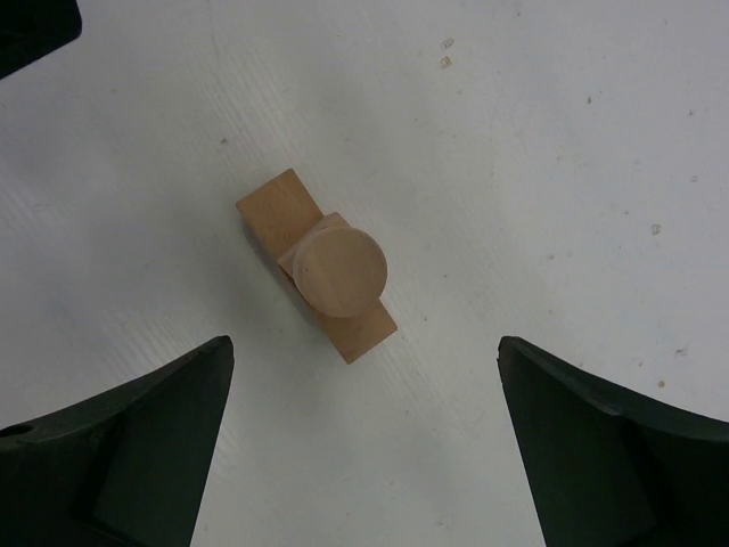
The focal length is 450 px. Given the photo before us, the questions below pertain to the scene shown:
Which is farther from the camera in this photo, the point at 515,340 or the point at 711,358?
the point at 711,358

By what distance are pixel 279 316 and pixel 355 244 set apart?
11.2cm

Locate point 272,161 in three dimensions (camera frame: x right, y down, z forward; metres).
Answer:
(-0.053, -0.062, 0.233)

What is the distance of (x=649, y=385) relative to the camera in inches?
11.97

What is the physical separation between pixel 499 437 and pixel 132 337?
0.717 ft

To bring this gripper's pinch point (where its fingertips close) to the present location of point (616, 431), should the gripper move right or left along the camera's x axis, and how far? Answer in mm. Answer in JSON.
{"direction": "right", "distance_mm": 44}

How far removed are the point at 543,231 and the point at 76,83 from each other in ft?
0.855

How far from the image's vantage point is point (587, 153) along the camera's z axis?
27.6 cm

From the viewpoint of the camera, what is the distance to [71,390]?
21.7 centimetres

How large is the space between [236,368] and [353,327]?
0.074 meters

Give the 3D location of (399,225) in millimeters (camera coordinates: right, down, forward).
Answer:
(14, -31, 250)

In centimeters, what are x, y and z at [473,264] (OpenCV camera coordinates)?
(5.8, -0.9, 26.2)

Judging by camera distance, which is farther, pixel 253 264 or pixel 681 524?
pixel 253 264

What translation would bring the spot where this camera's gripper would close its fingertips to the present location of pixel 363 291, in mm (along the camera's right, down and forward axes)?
(-2, -15, -7)

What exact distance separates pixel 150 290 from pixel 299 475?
0.127 m

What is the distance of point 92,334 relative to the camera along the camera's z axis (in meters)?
0.218

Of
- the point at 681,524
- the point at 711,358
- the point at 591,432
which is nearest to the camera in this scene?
the point at 681,524

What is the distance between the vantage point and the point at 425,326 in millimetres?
258

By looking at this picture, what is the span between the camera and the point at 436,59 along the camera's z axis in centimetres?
25.0

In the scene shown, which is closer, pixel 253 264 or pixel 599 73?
pixel 253 264

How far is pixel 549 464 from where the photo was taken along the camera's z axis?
107 mm

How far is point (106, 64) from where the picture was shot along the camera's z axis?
0.698 feet

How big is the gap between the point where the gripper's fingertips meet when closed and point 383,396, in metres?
0.116

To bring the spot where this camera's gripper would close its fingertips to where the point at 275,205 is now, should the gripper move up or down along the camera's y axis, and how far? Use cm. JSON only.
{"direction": "up", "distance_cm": 5.1}

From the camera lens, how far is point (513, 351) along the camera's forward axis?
0.133 meters

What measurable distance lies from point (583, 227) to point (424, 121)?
121mm

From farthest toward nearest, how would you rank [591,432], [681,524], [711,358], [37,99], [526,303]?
1. [711,358]
2. [526,303]
3. [37,99]
4. [591,432]
5. [681,524]
